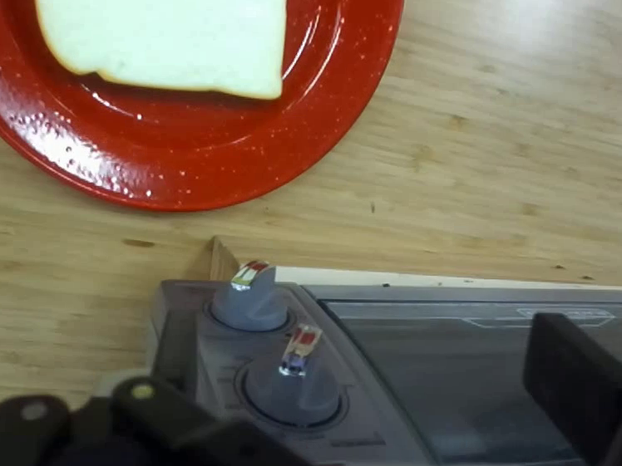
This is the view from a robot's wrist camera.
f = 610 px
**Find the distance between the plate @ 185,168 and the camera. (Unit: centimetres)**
34.8 cm.

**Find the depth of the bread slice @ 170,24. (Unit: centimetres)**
32.2 cm.

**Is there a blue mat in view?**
No.

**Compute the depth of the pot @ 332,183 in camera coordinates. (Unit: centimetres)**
I can't answer that: there isn't a pot in the photo.

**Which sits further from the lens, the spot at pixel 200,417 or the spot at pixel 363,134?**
The spot at pixel 363,134.

